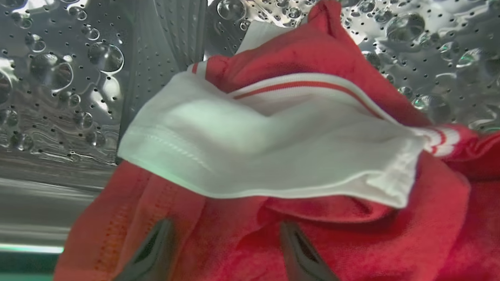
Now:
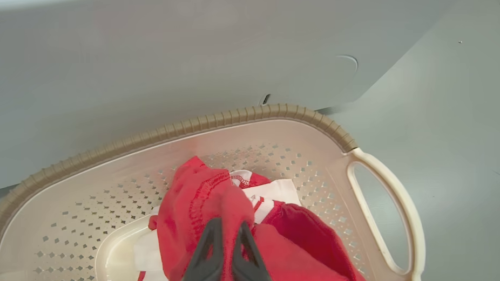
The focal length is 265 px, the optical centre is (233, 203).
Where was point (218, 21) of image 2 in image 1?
out of view
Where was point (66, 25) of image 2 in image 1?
out of view
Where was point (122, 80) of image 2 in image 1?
out of view
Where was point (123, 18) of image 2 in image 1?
out of view
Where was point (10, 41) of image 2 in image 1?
out of view
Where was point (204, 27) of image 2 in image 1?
out of view
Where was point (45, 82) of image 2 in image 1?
out of view
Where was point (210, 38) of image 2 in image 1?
out of view
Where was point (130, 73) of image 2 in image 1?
out of view
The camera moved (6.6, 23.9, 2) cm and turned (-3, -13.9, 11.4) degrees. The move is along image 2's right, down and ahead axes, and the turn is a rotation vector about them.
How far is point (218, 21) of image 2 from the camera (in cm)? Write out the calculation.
Same point in image 1: out of view, so can't triangulate
Depth by eye ≈ 14.1 cm
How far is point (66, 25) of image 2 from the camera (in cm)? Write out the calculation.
Same point in image 1: out of view, so can't triangulate
Depth by eye ≈ 11.7 cm
